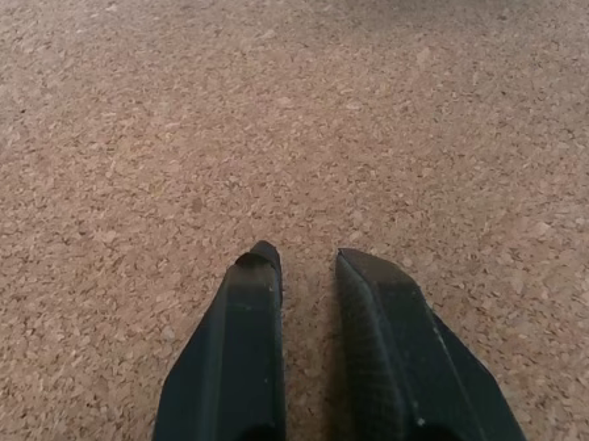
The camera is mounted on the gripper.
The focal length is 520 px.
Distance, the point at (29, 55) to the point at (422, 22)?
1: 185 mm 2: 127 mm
2: 127 mm
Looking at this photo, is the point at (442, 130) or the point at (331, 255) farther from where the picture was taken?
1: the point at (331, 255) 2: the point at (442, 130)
2: the point at (442, 130)
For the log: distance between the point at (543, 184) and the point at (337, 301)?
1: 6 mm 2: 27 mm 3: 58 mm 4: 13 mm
3: 58 mm
